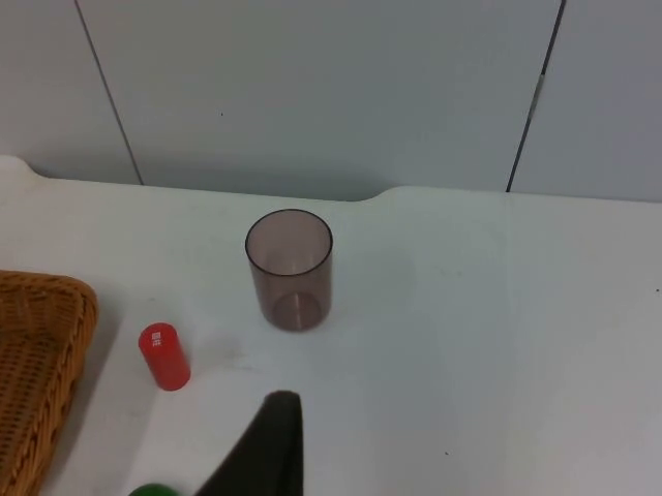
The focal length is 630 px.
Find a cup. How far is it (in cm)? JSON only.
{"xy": [291, 242], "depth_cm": 54.0}
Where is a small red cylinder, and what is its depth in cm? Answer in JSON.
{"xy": [159, 345], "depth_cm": 48.4}
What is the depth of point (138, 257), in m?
0.62
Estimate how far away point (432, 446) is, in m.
0.49
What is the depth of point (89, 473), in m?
0.48
